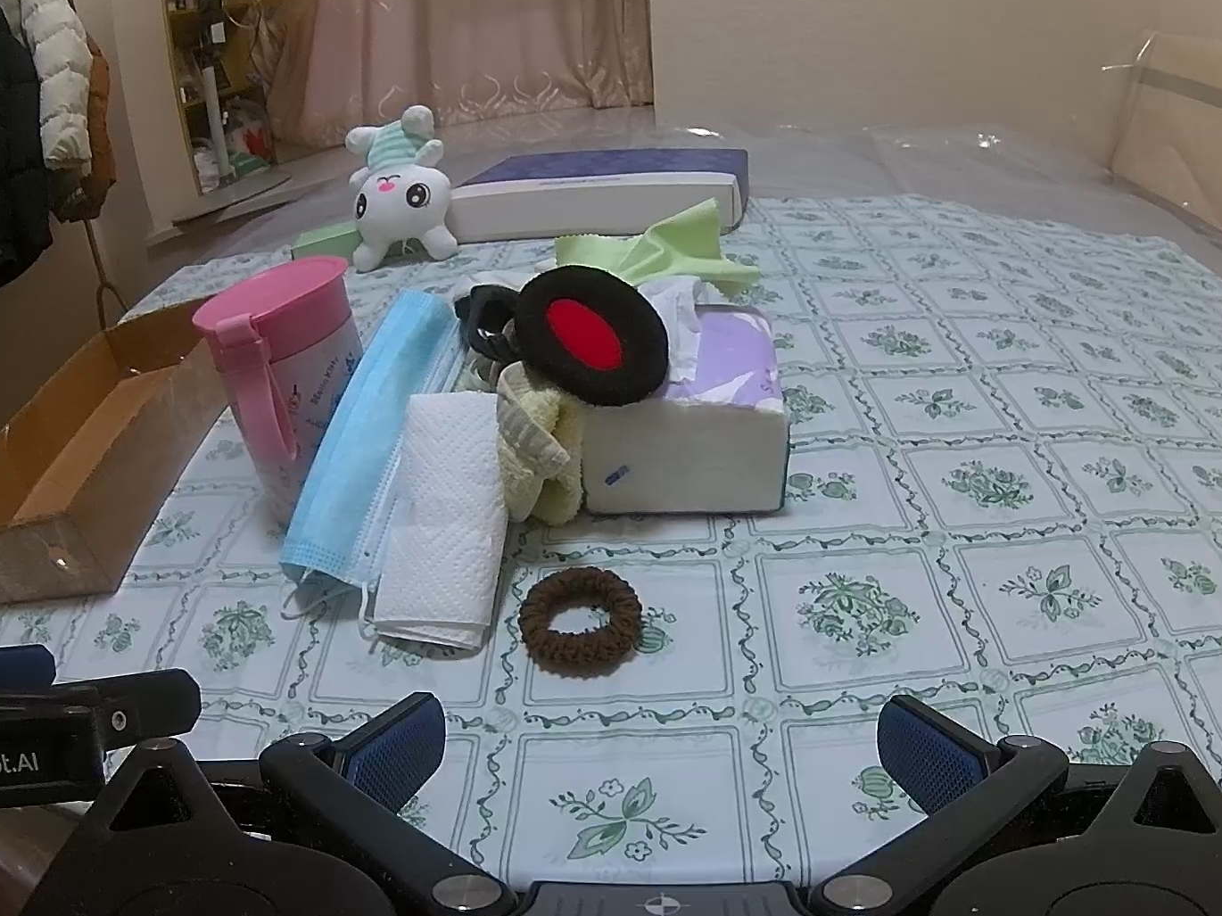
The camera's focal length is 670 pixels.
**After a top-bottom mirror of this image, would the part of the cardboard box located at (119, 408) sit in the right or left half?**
left

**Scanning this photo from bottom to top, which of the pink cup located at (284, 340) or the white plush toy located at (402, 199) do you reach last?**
the white plush toy

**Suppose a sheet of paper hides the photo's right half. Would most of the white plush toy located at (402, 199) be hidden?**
no

